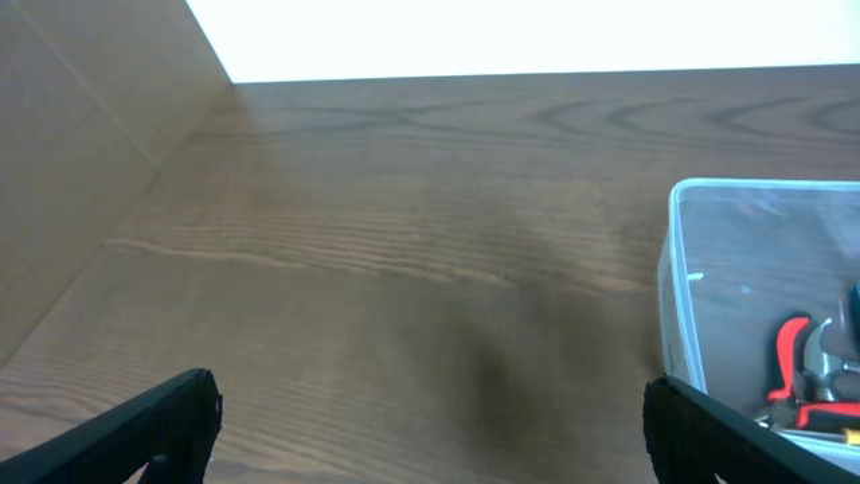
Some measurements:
Along the approach axis only, how far from the fingertips to the hammer (cm)? Reply in plain English. Answer: Something like 16.7 cm.
Check whether the container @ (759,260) sits less than 30 cm away from the jaw tips. Reply YES or NO. Answer: NO
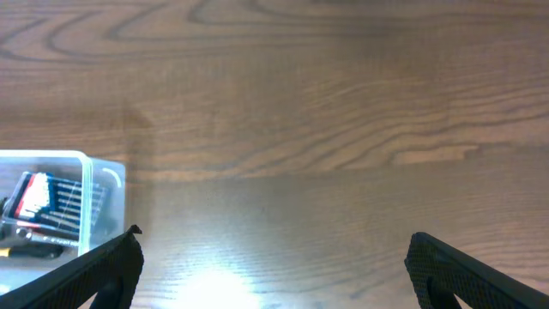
Along the approach axis only, how far from the fingertips to the container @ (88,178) (cm)? Reply in plain English. Answer: Something like 20.9 cm.
